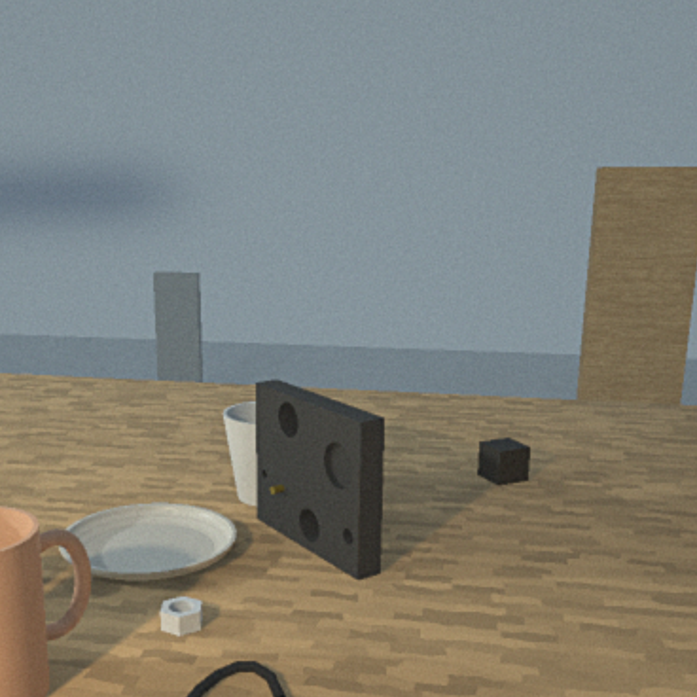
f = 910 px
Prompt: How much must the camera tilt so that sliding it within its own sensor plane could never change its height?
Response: 79°

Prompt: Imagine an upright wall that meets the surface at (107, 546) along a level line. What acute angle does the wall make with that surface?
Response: 90°

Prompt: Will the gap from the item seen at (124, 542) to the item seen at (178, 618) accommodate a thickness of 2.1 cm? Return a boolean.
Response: true

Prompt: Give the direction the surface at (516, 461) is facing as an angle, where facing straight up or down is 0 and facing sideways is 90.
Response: 90°

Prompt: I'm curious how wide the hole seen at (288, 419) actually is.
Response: 2.8 cm

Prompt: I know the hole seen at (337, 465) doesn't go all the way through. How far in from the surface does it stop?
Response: 0.6 cm

